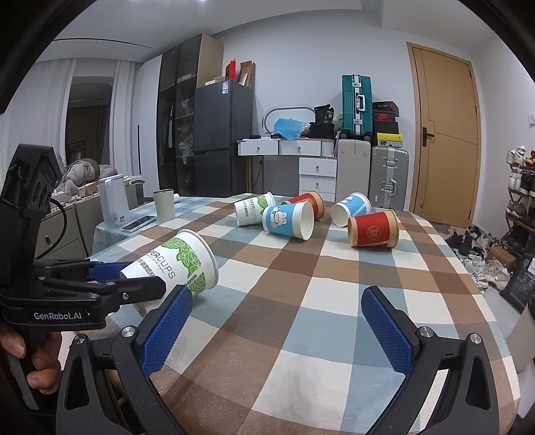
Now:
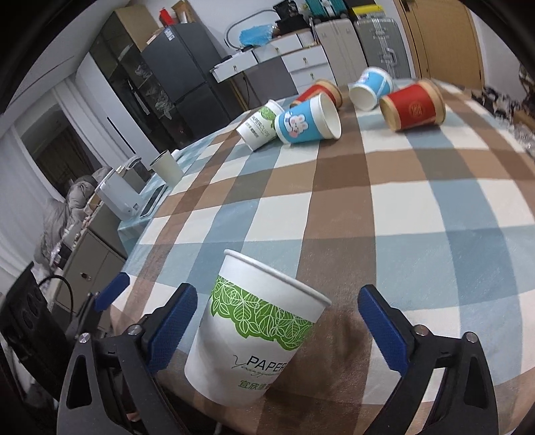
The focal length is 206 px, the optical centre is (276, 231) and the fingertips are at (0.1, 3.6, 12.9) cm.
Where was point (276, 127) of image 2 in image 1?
[263, 214]
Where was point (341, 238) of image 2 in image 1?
[275, 301]
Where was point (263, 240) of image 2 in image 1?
[219, 285]
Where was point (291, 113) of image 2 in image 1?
[279, 208]
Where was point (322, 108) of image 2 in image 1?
[301, 212]
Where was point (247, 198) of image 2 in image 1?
[219, 255]
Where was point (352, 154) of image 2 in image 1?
[310, 253]
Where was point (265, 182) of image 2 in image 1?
[238, 250]
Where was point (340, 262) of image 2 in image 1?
[267, 314]
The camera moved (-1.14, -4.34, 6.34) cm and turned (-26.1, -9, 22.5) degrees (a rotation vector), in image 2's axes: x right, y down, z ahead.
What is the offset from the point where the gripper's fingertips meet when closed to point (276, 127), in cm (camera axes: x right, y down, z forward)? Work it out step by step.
Same point in image 1: (263, 214)
Lens distortion: too large to triangulate
Depth by eye ~ 28.7 cm
Right of the camera ~ -0.1 cm
Down from the camera ~ -16.0 cm
Offset = (right, down, depth) - fingertips = (-0.1, -16.0, 28.7) - (0.1, 3.6, 12.9) = (-0.2, -19.6, 15.8) cm
Between the fingers? no
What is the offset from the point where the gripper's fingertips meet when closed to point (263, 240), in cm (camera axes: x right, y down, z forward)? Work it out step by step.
Same point in image 1: (219, 285)
Lens distortion: too large to triangulate
Depth by eye ~ 20.8 cm
Right of the camera = (x - centre x) * depth / focal length = (263 - 276) * 20.8 / 206 = -1.3 cm
Down from the camera = (y - centre y) * depth / focal length = (240 - 231) * 20.8 / 206 = 0.9 cm
Offset = (right, down, depth) - fingertips = (-1.3, 0.9, 20.8) - (0.1, 3.6, 12.9) = (-1.4, -2.7, 7.9) cm
Between the fingers? no
